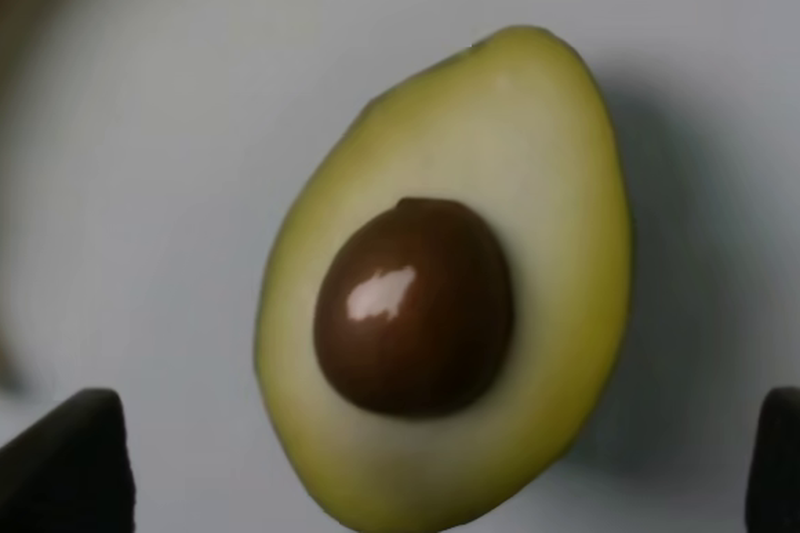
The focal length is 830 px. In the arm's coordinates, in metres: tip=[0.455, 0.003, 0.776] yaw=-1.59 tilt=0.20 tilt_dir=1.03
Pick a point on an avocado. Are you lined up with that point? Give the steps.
Avocado: pixel (446, 286)
Where the gripper would land: (446, 378)
Error right in the image ≈ 0.000 m
Error up in the image ≈ 0.014 m
Image right, in the arm's axes = (cos(yaw), sin(yaw)) = (cos(-1.59), sin(-1.59)) = (-0.019, -1.000)
Image up, in the arm's axes = (-sin(yaw), cos(yaw)) = (1.000, -0.019)
Move = error right * image right + error up * image up = 0.000 * (-0.019, -1.000) + 0.014 * (1.000, -0.019) = (0.014, 0.000) m
New position = tip + move = (0.455, 0.003) + (0.014, 0.000) = (0.469, 0.003) m
Distance to move = sqrt(0.014^2 + 0.000^2) = 0.014 m
Lined up (within 0.02 m)? 0.014 < 0.02, so yes
